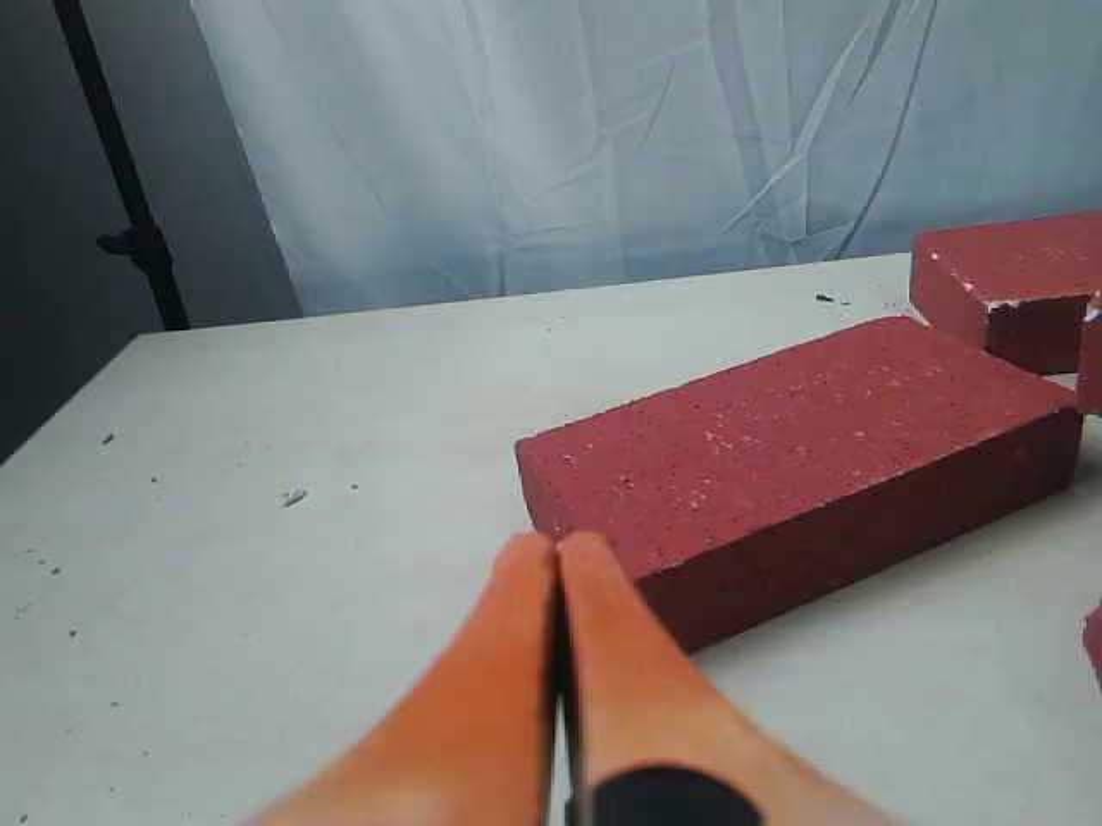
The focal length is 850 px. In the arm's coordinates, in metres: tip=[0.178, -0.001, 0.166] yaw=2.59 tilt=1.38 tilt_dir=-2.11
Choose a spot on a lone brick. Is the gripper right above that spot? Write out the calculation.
Lone brick: pixel (810, 455)
Going straight down, the gripper lands: below the picture
Gap right in the picture ≈ 0.100 m
Gap up in the picture ≈ 0.212 m
Picture right, in the arm's axes = (cos(yaw), sin(yaw)) = (cos(2.59), sin(2.59)) = (-0.852, 0.524)
Picture up, in the arm's axes = (-sin(yaw), cos(yaw)) = (-0.524, -0.852)
Move = gap right × picture right + gap up × picture up = 0.100 × (-0.852, 0.524) + 0.212 × (-0.524, -0.852) = (-0.196, -0.128) m
Goal = tip + move = (0.178, -0.001) + (-0.196, -0.128) = (-0.018, -0.129) m
Distance to move = √((-0.196)² + (-0.128)²) = 0.234 m
Lined up (within 0.02 m)? 0.234 ≥ 0.02, so no
